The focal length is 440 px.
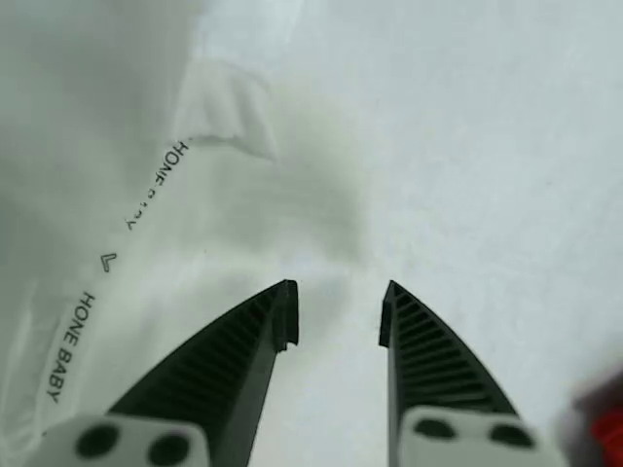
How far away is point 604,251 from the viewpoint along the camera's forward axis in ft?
0.443

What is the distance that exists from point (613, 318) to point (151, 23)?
165mm

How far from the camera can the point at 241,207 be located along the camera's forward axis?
13.5 centimetres

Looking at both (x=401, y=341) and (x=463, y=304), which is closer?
(x=401, y=341)

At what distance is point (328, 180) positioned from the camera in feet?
0.428

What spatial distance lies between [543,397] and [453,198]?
0.266 feet

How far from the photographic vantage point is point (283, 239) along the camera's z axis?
0.137 m

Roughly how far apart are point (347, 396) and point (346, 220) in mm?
66

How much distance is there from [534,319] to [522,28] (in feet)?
0.291

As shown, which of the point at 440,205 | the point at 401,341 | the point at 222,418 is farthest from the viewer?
the point at 440,205

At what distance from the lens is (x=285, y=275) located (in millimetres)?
142

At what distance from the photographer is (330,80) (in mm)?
121

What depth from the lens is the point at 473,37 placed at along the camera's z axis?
116mm

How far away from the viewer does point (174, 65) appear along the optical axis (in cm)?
12.1

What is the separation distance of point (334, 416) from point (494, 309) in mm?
68

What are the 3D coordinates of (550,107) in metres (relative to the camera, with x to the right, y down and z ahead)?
(0.067, -0.033, 0.122)

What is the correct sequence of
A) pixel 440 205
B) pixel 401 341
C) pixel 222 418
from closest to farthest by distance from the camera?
pixel 222 418 → pixel 401 341 → pixel 440 205

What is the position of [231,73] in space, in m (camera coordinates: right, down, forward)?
(-0.020, -0.042, 0.121)

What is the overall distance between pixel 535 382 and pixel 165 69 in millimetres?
155

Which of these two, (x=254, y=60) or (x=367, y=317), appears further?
(x=367, y=317)

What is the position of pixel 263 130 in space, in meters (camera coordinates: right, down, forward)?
(-0.012, -0.028, 0.126)

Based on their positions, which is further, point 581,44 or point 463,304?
point 463,304

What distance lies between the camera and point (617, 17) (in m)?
0.112
